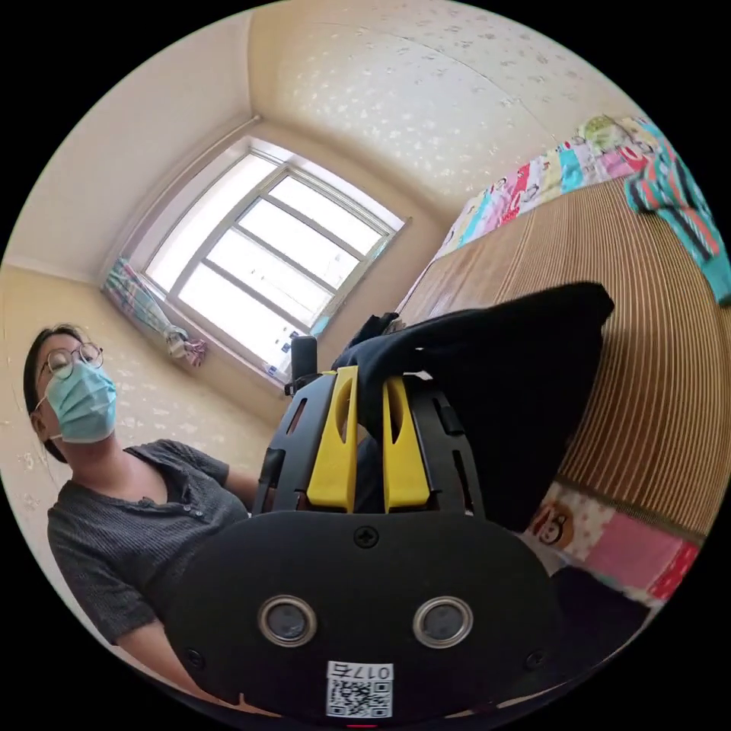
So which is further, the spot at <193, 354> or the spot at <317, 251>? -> the spot at <317, 251>
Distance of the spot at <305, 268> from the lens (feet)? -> ~6.7 ft
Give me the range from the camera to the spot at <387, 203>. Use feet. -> ~6.1 ft
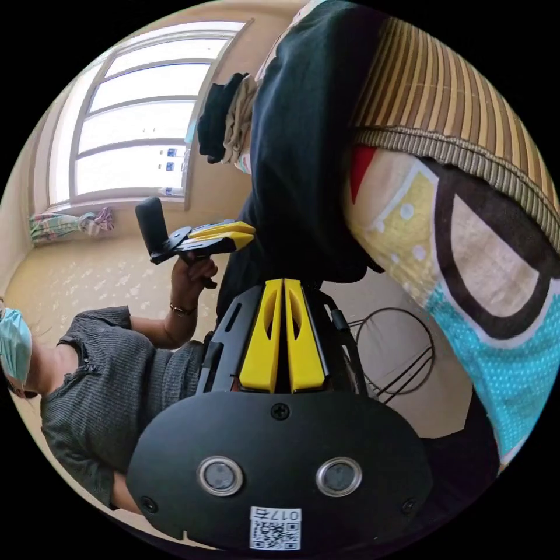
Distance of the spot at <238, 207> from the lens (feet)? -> ~5.3 ft
